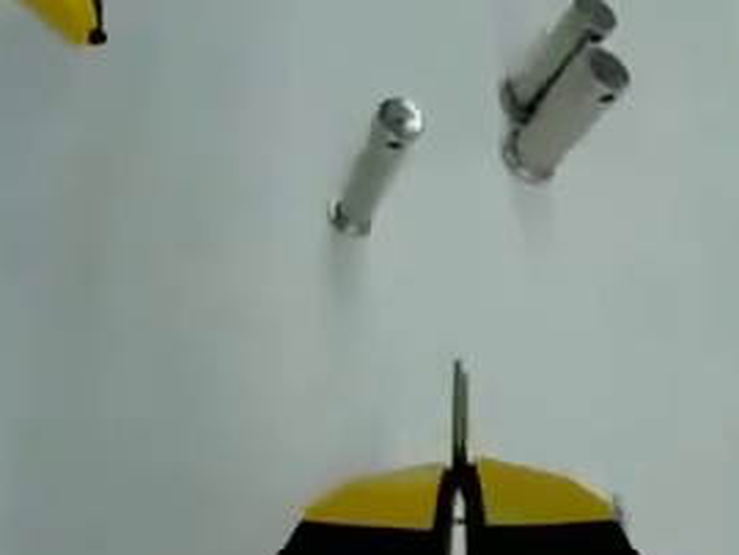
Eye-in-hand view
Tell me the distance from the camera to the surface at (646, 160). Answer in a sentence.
From the look of it, the surface at (646, 160) is 26.1 cm from the camera.

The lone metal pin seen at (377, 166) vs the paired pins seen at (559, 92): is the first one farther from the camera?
no

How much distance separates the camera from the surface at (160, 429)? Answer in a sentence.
In this image, the depth of the surface at (160, 429) is roughly 17.2 cm.

